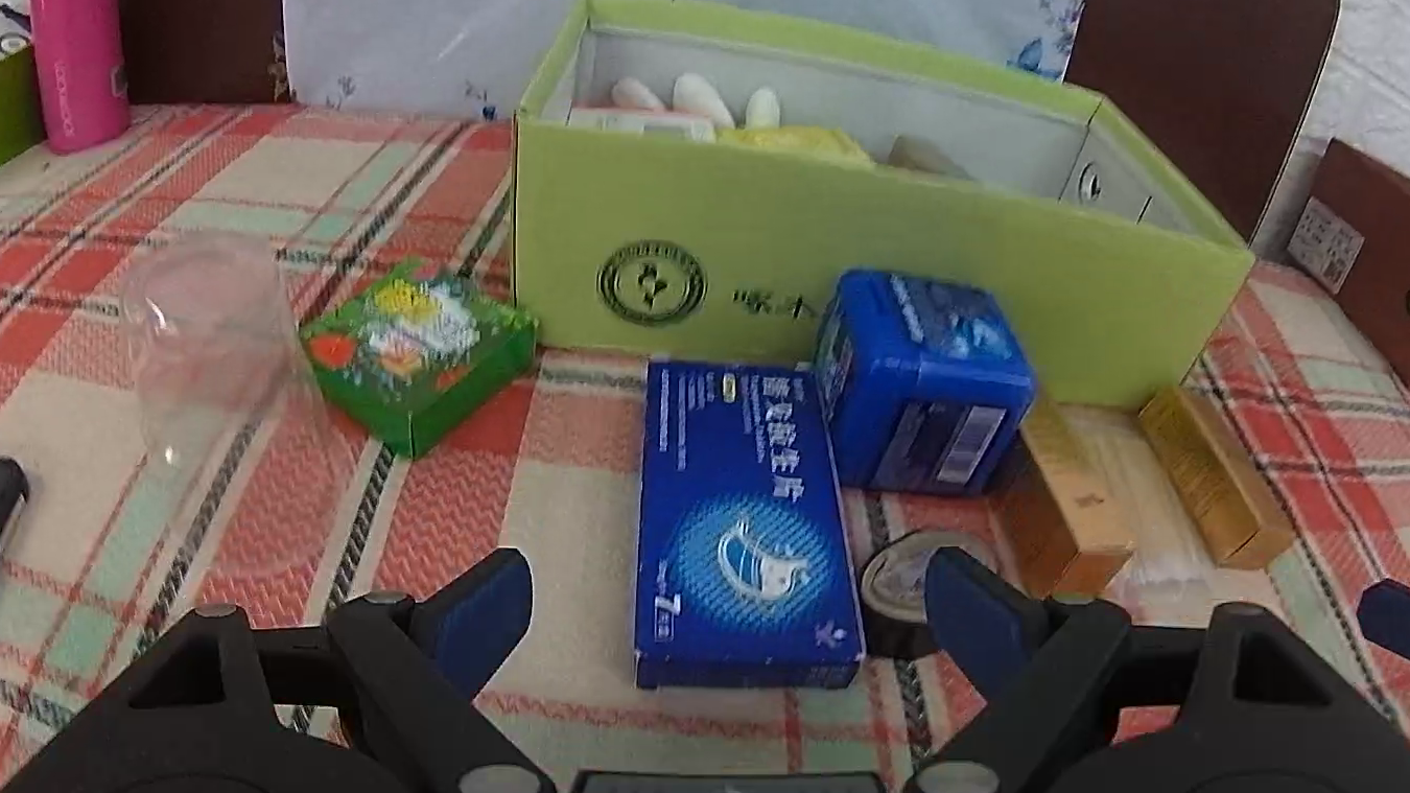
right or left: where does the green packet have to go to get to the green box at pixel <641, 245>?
Right

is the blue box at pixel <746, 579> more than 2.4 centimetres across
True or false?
True

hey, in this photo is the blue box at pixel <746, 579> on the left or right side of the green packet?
Right

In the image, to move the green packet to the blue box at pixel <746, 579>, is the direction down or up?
Down

